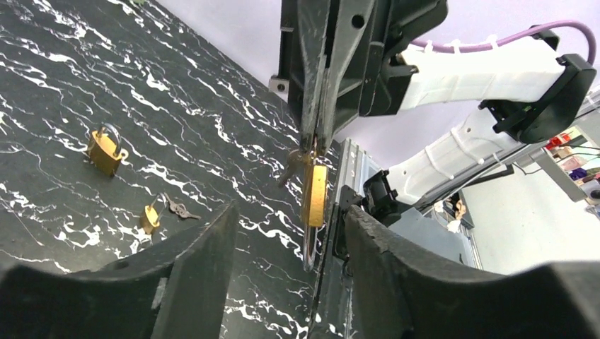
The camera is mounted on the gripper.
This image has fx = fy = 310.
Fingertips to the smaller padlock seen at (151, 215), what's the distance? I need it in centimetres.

The smaller padlock seen at (151, 215) sits 29.5 centimeters from the gripper's fingertips.

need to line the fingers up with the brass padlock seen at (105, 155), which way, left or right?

From the hand's current position, the brass padlock seen at (105, 155) is to the left.

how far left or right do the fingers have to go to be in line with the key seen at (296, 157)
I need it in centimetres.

To be in line with the key seen at (296, 157), the fingertips should slide 0.4 centimeters to the right.

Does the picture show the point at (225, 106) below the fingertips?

No.

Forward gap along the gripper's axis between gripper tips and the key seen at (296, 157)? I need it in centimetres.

Only counting the approach direction, the key seen at (296, 157) is forward of the fingertip plane by 3.5 centimeters.

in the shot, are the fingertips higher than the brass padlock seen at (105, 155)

No.

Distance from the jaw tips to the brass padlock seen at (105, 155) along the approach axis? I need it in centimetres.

To be level with the brass padlock seen at (105, 155), the gripper must still advance 17.8 centimeters.

